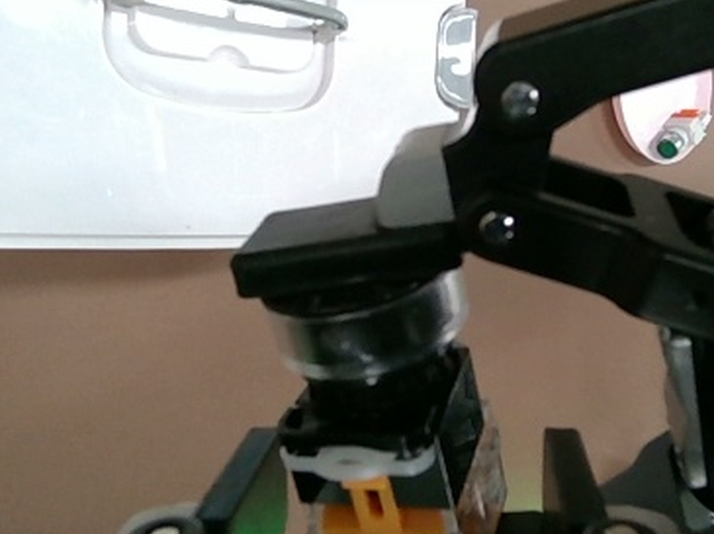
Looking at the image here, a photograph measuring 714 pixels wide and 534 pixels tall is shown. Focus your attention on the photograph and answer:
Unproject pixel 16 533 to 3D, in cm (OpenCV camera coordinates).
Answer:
(-21.2, 16.6, 52.2)

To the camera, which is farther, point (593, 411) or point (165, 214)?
point (593, 411)

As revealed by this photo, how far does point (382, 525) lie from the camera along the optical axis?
0.131 m

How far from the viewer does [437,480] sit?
0.400ft

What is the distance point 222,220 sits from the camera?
404mm

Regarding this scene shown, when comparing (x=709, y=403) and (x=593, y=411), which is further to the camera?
(x=593, y=411)

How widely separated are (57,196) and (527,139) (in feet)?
0.966

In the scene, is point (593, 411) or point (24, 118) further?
point (593, 411)

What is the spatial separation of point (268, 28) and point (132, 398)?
281 millimetres

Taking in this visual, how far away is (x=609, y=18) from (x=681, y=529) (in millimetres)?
96

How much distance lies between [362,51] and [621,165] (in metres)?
0.468

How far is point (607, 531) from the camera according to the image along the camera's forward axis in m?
0.117

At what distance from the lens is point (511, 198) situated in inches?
4.45

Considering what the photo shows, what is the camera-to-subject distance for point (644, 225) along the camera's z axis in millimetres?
117

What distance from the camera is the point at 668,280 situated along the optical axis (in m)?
0.113

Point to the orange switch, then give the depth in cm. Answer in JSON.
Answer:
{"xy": [396, 460], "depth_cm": 12.1}

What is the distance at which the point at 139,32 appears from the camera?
0.368 m

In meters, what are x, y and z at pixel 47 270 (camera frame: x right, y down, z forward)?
(-0.193, 0.001, 0.508)
